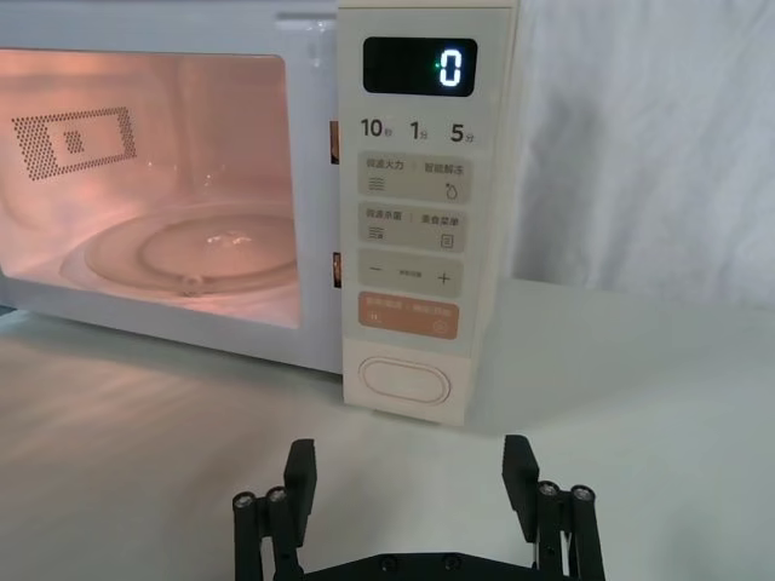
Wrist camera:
What's the physical length of the button seen at <394, 378>?
A. 6cm
B. 10cm
C. 4cm
Answer: A.
Compare the depth of the button seen at <394, 378> and the display seen at <400, 65>; which is closer to the camera?
A. the button
B. the display
Answer: B.
Say how far the display seen at <400, 65> is from the button seen at <394, 378>.
A. 28cm
B. 11cm
C. 18cm
D. 46cm
Answer: C.
